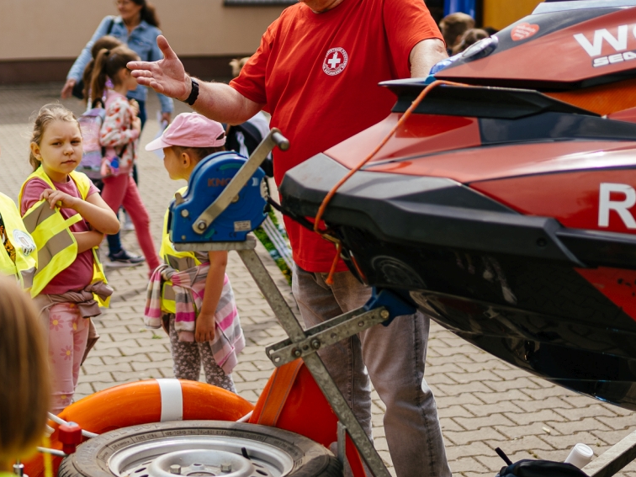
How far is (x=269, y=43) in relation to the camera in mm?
4356

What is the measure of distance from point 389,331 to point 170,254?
1.20 m

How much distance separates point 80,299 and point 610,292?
2593 mm

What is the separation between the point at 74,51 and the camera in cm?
2355

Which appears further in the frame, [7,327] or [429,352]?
[429,352]

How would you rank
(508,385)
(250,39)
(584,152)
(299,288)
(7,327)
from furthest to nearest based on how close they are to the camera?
(250,39) → (508,385) → (299,288) → (584,152) → (7,327)

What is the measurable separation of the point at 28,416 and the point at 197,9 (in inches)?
911

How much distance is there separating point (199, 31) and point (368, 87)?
2095 cm

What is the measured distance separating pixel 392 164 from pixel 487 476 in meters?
2.27

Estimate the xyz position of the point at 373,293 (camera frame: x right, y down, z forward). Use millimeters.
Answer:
(146, 143, 3234)

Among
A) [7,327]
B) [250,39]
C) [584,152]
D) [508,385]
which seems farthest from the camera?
[250,39]

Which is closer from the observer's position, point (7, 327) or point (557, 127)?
point (7, 327)

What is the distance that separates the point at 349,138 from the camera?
3.57 meters

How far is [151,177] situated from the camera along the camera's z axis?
1367 centimetres

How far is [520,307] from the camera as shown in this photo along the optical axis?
2.90 meters

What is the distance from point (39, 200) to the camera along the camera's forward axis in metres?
4.91

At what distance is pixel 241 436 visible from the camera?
11.1 feet

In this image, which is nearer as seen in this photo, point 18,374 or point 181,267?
point 18,374

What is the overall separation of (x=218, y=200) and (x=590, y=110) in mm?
953

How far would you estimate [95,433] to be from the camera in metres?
3.56

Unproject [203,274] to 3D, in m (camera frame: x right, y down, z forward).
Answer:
(-0.47, 0.15, 5.01)

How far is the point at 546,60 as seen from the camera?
3.01 metres

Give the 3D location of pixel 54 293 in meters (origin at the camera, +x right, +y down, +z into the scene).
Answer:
(-1.04, 0.22, 4.78)
